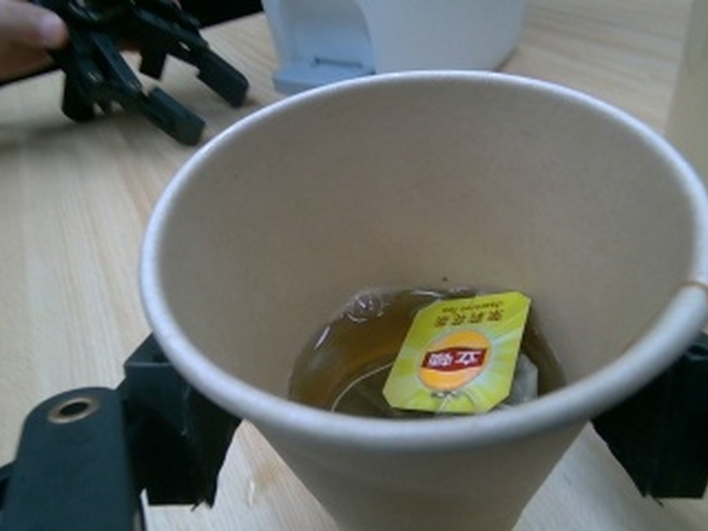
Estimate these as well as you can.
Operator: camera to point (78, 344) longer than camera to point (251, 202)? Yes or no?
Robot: yes
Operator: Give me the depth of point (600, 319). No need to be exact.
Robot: 8 centimetres
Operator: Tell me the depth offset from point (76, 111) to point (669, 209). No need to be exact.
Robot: -32 centimetres
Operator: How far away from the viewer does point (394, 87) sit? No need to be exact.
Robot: 9 centimetres
